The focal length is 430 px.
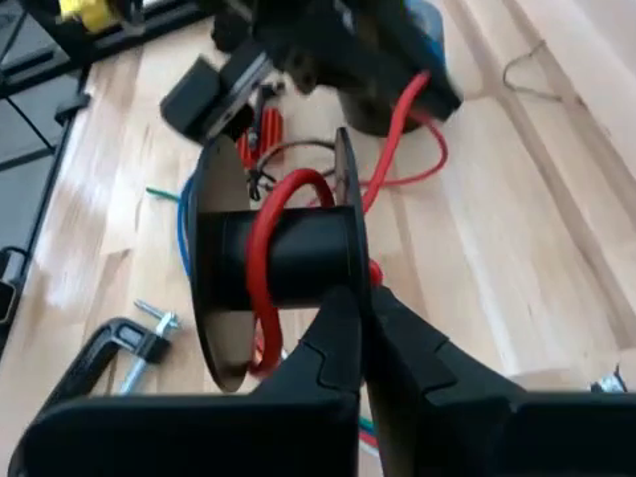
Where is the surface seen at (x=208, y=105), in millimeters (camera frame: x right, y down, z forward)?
(-51, -62, 200)

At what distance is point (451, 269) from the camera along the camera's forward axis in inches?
12.72

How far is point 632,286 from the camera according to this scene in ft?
0.92

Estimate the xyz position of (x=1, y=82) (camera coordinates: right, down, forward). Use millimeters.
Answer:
(-525, -259, 697)

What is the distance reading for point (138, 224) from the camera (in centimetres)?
45.5

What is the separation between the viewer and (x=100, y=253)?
1.481 feet

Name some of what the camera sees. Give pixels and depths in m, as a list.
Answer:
- black spool (288, 259): 0.119 m

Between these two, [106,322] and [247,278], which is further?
[106,322]

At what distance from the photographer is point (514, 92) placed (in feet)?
1.28

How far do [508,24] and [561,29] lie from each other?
2.00 inches

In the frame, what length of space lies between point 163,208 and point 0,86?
48.8 cm

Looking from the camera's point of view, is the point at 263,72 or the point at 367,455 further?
the point at 367,455

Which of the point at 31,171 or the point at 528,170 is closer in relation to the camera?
the point at 528,170

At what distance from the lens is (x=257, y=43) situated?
0.21 meters

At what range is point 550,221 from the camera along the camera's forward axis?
31.8 cm

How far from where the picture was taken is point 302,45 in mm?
195

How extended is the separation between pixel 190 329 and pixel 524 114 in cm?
34.6

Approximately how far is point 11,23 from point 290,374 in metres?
4.05
